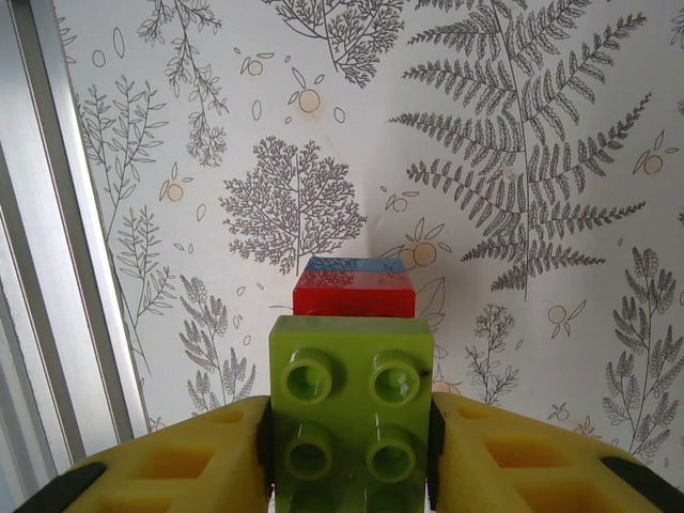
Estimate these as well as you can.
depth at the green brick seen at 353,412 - 3.3 inches.
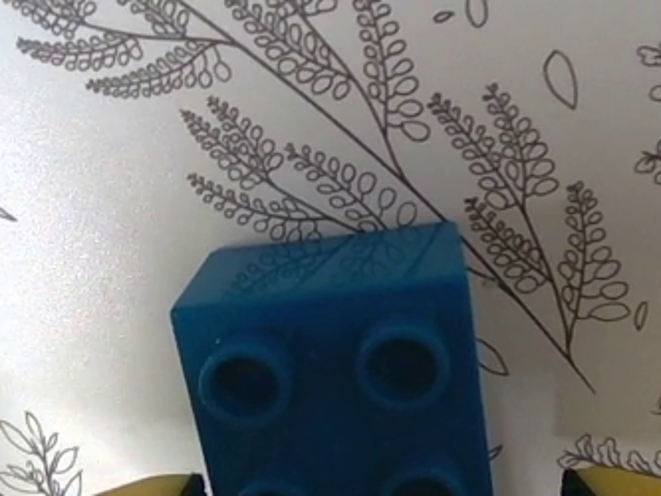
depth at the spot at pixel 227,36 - 3.6 inches.
